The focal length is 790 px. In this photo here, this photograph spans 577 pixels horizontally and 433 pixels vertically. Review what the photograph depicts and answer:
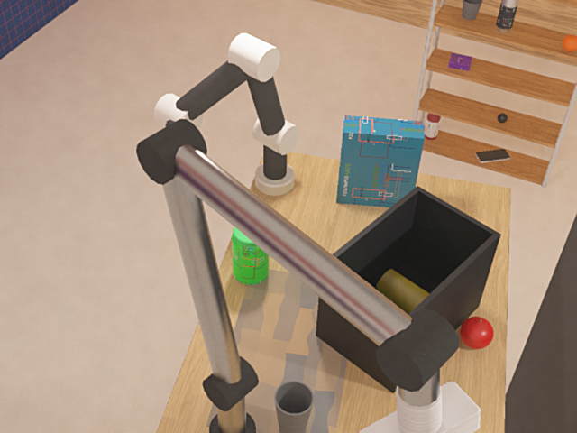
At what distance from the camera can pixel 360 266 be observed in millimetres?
1579

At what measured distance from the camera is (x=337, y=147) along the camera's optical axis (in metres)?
3.527

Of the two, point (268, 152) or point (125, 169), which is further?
point (125, 169)

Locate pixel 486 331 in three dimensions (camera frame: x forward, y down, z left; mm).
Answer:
(1565, 228, -392)

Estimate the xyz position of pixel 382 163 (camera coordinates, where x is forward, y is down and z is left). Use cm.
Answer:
(180.3, -12.0, -21.5)

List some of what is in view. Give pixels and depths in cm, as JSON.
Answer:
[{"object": "box", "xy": [379, 160], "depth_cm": 179.6}, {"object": "cup", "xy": [401, 290], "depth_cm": 153.9}]

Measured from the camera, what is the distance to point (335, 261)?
93.4 cm

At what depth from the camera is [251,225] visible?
0.968m

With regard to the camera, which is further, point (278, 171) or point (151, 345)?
point (151, 345)

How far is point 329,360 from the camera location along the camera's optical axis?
5.156ft

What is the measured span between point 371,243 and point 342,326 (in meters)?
0.175

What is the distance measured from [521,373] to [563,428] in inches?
23.60

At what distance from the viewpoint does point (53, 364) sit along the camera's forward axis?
2656mm

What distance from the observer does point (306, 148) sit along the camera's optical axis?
3516 mm

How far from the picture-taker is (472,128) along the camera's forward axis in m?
3.655

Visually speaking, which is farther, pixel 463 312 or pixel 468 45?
pixel 468 45

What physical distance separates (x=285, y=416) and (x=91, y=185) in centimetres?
214.3

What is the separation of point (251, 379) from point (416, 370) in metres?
0.509
